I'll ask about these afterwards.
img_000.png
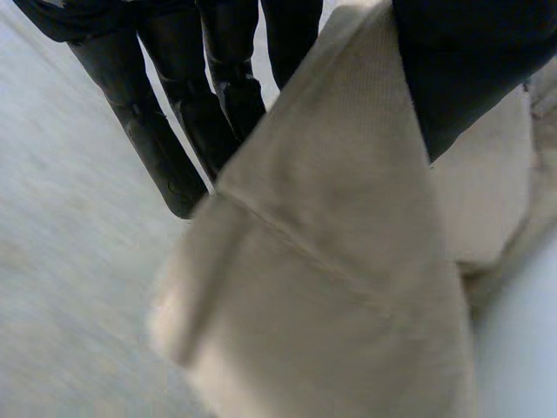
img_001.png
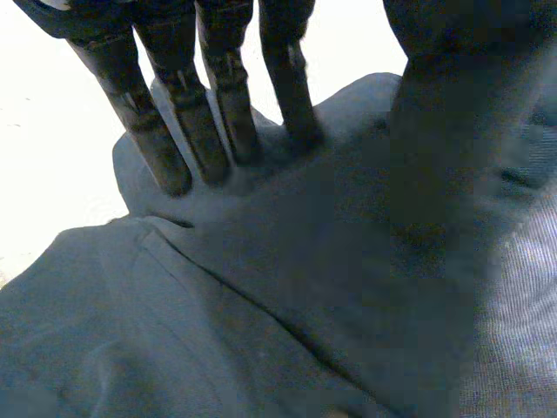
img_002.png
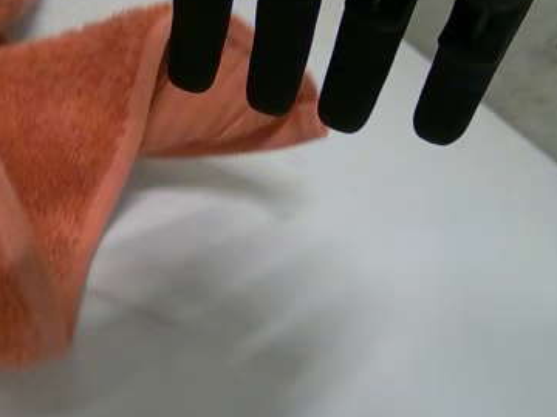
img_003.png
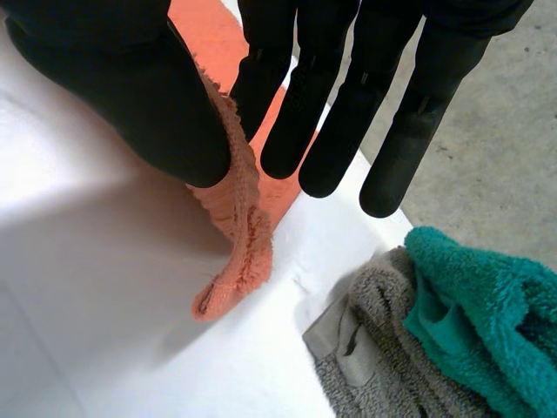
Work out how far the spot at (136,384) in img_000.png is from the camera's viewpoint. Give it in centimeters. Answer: 51.5
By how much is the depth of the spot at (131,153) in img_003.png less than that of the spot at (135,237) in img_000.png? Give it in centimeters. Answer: 35.5
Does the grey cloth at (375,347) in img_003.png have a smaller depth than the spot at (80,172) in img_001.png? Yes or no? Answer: yes
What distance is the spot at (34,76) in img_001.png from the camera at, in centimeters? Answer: 42.7
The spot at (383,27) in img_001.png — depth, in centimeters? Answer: 50.3
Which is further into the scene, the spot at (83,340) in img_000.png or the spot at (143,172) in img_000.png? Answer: spot at (143,172) in img_000.png
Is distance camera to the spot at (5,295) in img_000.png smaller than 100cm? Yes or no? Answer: yes
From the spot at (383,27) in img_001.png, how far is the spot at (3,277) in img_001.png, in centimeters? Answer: 64.0
